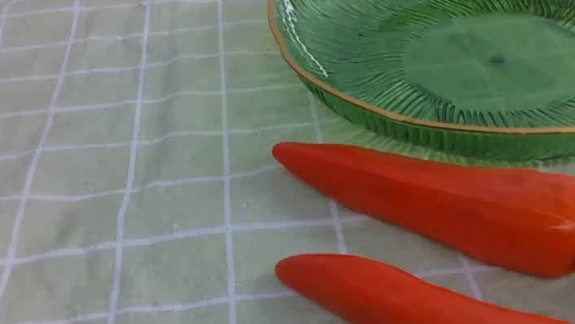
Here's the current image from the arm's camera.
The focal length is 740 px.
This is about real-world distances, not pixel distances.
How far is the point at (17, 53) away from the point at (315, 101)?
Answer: 20.0 centimetres.
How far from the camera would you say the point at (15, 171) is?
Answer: 37.3 centimetres.
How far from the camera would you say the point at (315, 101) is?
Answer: 40.1 centimetres.
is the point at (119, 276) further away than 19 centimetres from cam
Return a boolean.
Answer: True
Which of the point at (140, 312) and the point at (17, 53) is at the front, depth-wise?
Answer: The point at (140, 312).
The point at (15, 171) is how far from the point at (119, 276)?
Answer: 10.2 centimetres.
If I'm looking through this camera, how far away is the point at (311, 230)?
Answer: 32.0 centimetres.
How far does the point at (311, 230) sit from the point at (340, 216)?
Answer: 1.5 centimetres.
